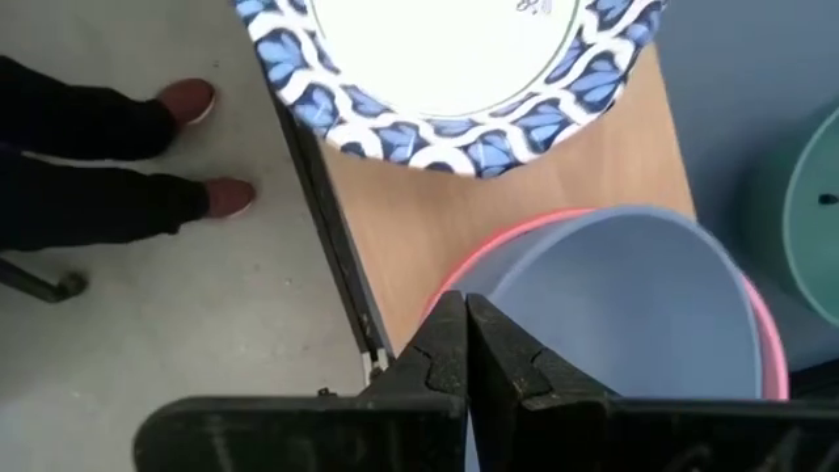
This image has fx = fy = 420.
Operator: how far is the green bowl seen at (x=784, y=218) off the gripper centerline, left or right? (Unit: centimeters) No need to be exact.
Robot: 19 to the right
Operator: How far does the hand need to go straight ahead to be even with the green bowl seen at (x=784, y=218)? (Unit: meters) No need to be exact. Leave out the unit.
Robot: 0.12
